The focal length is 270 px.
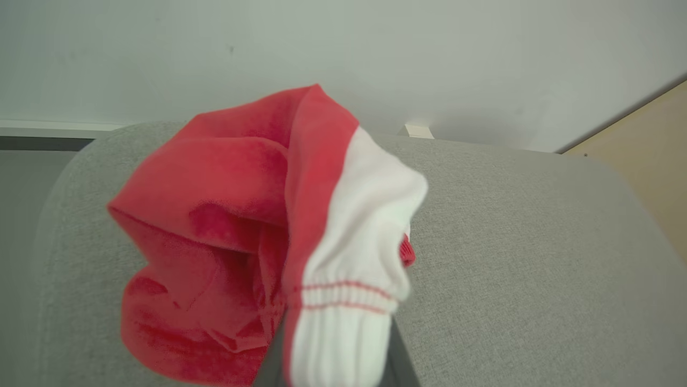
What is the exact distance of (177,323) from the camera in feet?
0.37

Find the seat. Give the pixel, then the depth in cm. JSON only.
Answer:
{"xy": [536, 242], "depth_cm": 26.5}

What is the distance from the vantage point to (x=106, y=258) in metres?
0.15

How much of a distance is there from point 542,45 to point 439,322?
0.54m

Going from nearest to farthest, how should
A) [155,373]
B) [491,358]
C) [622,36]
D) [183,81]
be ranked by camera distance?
[155,373] < [491,358] < [183,81] < [622,36]

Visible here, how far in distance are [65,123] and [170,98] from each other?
0.553 feet

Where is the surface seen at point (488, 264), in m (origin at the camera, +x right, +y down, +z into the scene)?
(0.129, 0.062, 0.228)

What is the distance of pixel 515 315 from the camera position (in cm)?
20.9

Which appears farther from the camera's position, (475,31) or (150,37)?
(475,31)

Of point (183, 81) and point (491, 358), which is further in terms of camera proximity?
point (183, 81)

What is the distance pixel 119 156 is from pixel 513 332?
32.4cm

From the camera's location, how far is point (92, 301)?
0.14 m

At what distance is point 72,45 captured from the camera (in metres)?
0.29

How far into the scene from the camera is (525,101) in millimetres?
624

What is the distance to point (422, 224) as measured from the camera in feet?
0.74

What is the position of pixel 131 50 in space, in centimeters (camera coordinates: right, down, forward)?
(-26.4, -18.0, 31.7)

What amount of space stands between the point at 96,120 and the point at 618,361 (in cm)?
72.0

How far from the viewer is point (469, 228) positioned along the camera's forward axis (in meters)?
0.24
